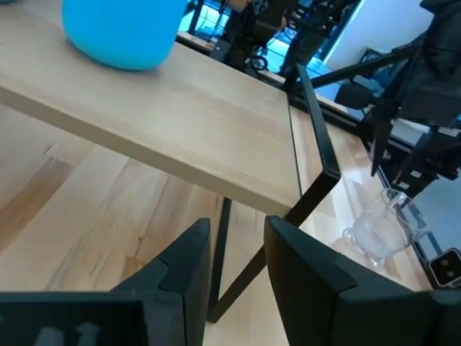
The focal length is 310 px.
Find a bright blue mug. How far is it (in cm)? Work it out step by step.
Location: (122, 30)
Endpoints: (66, 35), (175, 35)
Size in the image = 175 - 66 = 109 px
Actual size ≈ 7.9 cm
Depth = focal length · actual size / size in the image = 310 · 7.9 / 109 = 22.5 cm
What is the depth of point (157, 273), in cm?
6.6
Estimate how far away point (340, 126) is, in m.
0.803
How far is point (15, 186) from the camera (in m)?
0.300
